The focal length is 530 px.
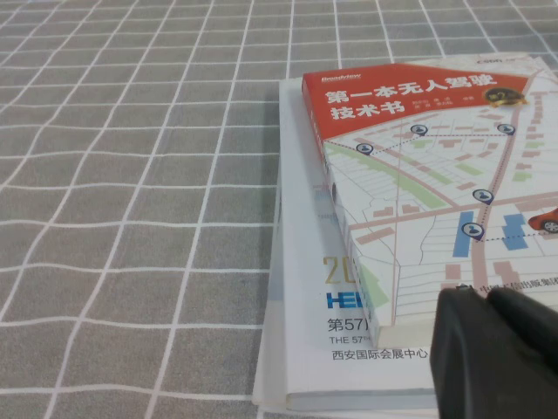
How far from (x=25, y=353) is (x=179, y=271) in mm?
89

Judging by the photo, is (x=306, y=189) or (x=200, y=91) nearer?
(x=306, y=189)

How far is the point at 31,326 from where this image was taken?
28.6 centimetres

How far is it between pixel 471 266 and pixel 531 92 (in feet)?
0.572

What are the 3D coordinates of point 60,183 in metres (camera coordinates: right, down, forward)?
(-0.153, -0.024, 0.383)

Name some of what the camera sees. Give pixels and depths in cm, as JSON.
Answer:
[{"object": "book", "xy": [436, 175], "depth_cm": 30.4}]

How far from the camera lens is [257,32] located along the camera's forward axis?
56.5 cm

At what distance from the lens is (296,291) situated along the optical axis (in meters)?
0.272

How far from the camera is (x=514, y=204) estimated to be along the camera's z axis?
0.279 metres

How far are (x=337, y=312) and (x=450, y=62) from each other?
242 millimetres

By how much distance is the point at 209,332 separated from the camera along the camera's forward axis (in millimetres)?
275

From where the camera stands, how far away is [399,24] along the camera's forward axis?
55.5 cm

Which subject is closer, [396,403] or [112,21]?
[396,403]

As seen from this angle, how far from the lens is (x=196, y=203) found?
355 millimetres

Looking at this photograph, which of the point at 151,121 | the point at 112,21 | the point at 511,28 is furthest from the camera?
the point at 112,21

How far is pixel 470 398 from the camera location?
2.80 inches

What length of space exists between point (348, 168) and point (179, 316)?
0.428ft

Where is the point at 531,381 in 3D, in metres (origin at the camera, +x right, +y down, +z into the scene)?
(0.037, 0.024, 0.076)
